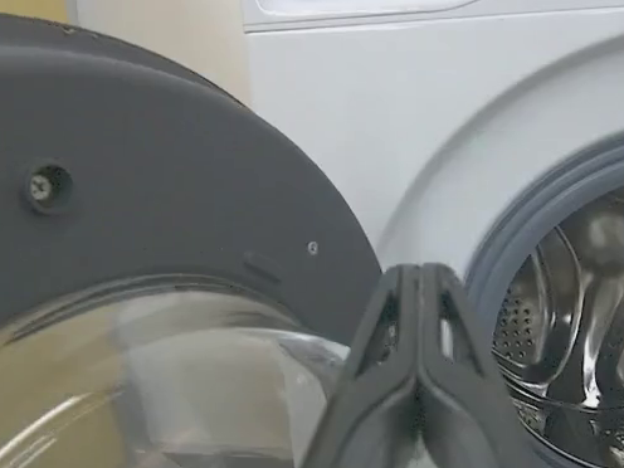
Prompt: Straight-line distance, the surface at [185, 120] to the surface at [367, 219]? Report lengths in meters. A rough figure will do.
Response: around 0.20 m

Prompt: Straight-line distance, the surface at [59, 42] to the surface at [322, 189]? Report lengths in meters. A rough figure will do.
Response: around 0.14 m

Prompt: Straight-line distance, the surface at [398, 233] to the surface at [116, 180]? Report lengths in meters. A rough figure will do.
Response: around 0.25 m

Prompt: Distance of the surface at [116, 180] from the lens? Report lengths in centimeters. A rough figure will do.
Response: around 23 cm

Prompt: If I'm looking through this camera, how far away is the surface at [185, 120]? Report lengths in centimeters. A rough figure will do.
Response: around 25 cm

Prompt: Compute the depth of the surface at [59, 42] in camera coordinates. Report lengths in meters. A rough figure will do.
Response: around 0.22 m

